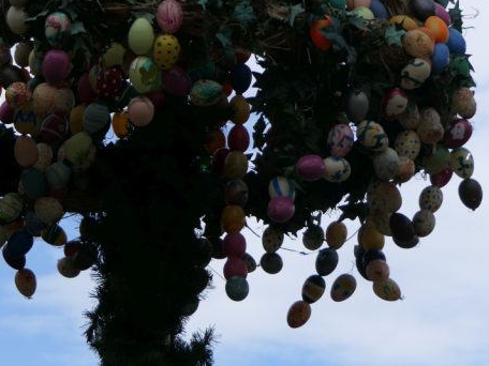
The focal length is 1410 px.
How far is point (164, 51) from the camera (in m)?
6.668
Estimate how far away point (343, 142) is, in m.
7.199
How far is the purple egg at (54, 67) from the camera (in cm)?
682.0
